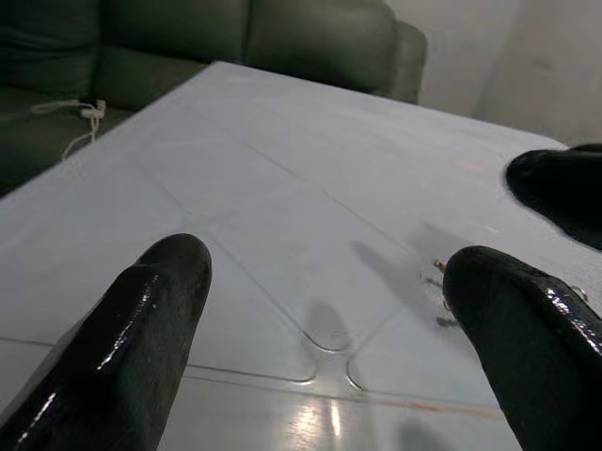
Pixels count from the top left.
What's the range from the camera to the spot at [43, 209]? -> Approximately 20.1 cm.
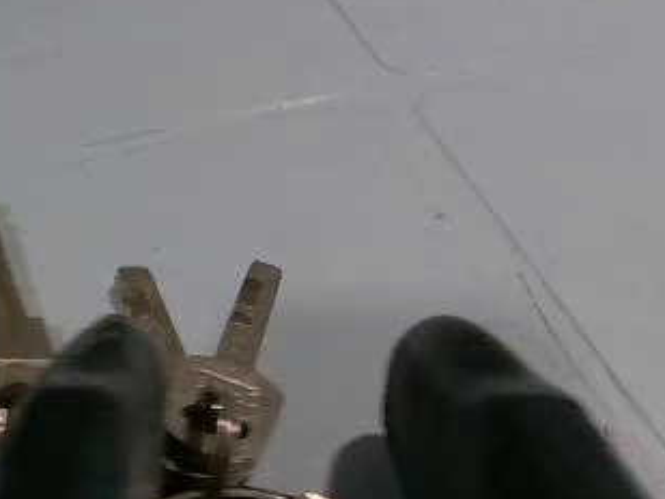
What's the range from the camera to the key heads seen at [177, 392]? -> Approximately 10.8 cm.
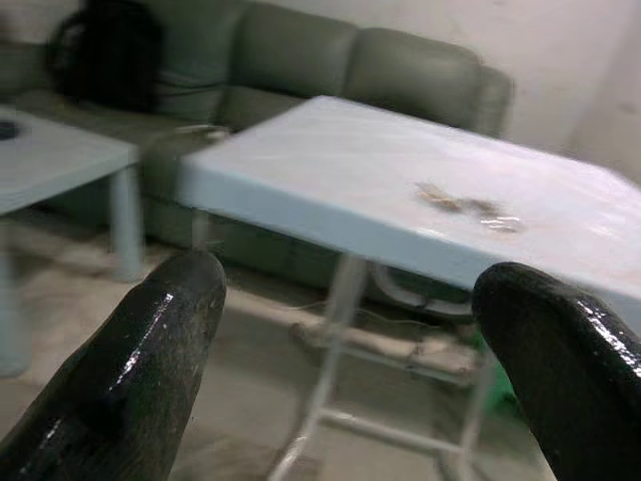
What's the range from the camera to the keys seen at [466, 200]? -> Approximately 52.2 cm.
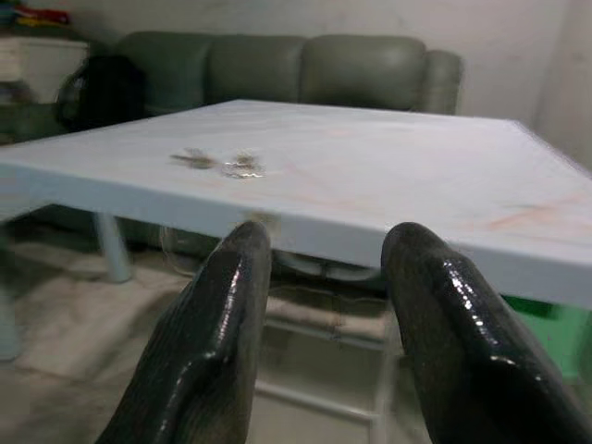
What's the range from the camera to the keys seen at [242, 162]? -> Approximately 50.1 cm.
